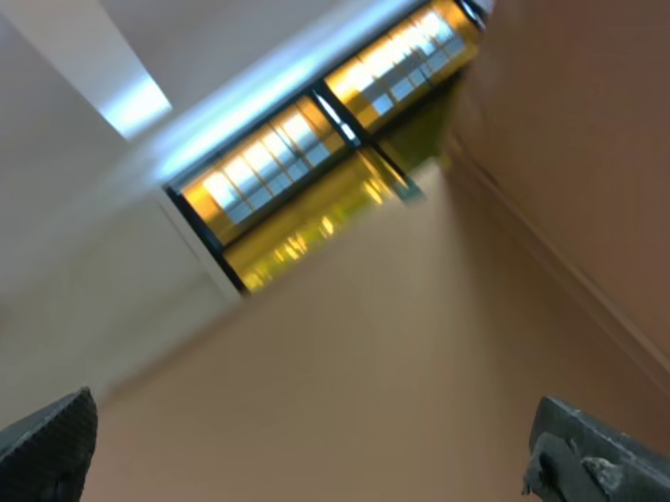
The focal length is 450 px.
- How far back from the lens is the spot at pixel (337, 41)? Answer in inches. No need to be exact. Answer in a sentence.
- The distance between the lens and the spot at pixel (337, 41) is 100 inches.
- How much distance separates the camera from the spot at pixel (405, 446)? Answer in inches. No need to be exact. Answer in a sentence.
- In this image, the depth of the spot at pixel (405, 446) is roughly 31 inches.
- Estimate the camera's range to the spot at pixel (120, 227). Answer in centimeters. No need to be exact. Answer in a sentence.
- The spot at pixel (120, 227) is at a depth of 250 centimeters.
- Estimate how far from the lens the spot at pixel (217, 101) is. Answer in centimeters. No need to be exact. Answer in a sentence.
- The camera is separated from the spot at pixel (217, 101) by 231 centimeters.
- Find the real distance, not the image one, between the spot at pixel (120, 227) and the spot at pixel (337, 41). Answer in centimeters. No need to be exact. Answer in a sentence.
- distance from the spot at pixel (120, 227) to the spot at pixel (337, 41) is roughly 162 centimeters
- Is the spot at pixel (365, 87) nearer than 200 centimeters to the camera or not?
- nope
